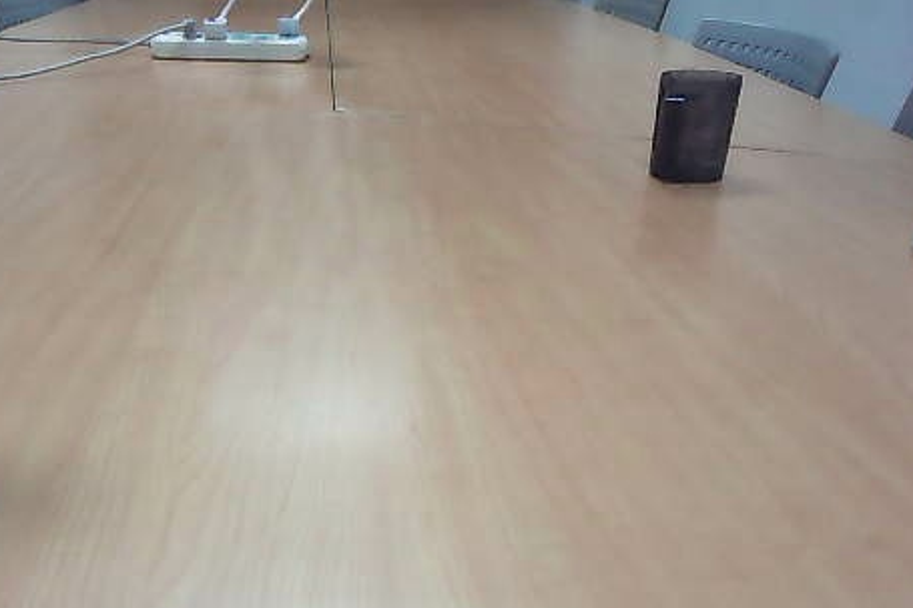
What's the camera's distance to the black thermos cup at column 699, row 99?
about 0.9 meters
Give me the range from the camera to the white power strip at column 243, row 45.
about 1.6 meters
Tell me if the black thermos cup at column 699, row 99 would slide into a 0.2 meters opening without touching the sides. Yes or no?
yes
